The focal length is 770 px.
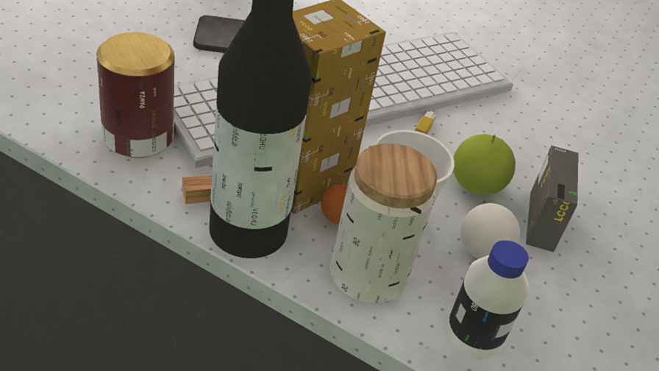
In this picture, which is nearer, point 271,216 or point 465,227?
point 271,216

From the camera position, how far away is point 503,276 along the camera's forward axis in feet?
2.02

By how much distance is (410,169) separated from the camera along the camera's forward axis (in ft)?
2.08

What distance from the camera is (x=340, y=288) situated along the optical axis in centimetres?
70.0

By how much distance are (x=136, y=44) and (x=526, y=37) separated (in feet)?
1.95

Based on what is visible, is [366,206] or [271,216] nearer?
[366,206]

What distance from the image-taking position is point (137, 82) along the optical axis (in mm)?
731

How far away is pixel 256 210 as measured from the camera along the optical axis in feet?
2.22

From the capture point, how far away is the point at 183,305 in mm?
1812

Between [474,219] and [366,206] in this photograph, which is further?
[474,219]

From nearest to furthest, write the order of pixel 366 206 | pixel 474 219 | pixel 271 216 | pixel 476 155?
pixel 366 206 < pixel 271 216 < pixel 474 219 < pixel 476 155

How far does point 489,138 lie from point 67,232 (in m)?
1.40

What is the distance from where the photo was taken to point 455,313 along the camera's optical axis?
2.178 feet

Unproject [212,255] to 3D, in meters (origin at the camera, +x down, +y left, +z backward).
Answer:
(0.066, 0.109, -0.720)

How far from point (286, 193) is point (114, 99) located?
20.4 cm

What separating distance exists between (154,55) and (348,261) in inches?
10.98

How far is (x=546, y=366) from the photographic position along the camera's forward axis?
67.8 cm

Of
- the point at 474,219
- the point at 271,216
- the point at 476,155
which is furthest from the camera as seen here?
the point at 476,155

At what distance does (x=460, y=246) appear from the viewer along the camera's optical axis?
0.77 m

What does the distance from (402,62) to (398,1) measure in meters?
0.19

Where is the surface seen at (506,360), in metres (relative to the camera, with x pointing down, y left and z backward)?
(0.154, -0.156, -0.676)

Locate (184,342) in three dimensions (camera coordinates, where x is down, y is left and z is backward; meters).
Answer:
(0.355, 0.327, -1.738)

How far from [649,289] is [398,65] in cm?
40.1
